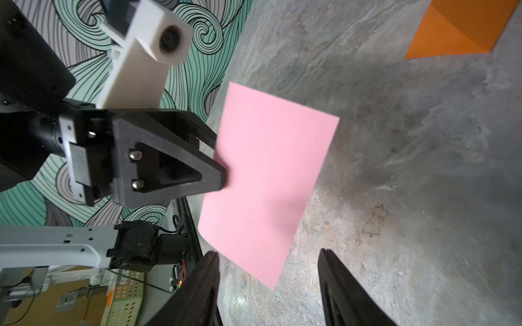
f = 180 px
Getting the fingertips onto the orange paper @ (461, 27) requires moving 16 centimetres to the right, 11 centimetres up and 12 centimetres forward.
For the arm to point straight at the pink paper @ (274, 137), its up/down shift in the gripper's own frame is 5 centimetres up.
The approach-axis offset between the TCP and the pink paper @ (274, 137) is 5 centimetres.
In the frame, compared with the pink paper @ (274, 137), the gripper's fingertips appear lower.
